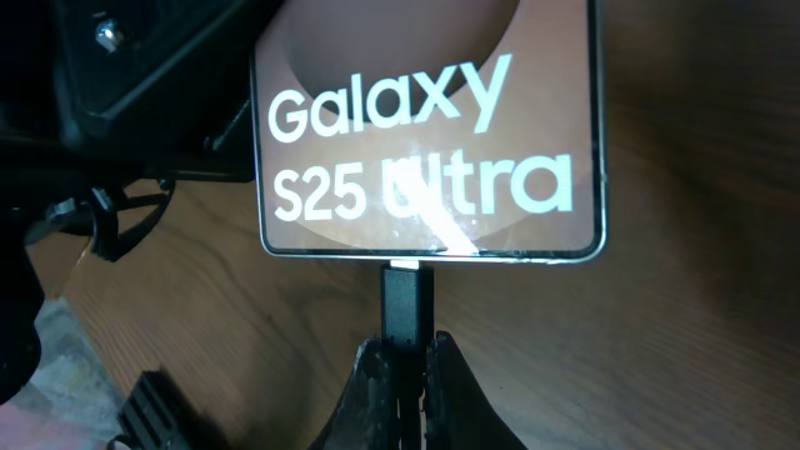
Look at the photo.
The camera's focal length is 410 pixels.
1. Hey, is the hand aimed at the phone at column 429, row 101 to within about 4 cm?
No
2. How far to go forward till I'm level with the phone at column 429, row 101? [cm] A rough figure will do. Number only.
1
